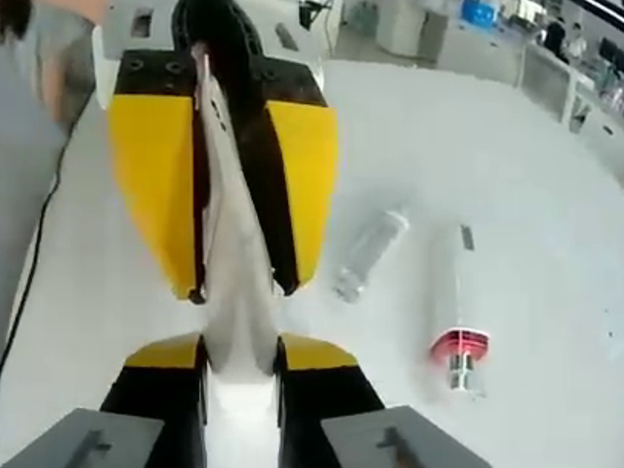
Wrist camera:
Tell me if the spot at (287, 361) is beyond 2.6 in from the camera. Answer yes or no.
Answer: Yes
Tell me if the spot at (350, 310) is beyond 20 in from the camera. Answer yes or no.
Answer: No
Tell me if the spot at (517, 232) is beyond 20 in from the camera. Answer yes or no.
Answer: No
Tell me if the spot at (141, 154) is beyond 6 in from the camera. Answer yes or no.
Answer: No
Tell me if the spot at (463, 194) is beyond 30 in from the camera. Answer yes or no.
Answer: No
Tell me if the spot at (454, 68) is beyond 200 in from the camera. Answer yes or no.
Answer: No
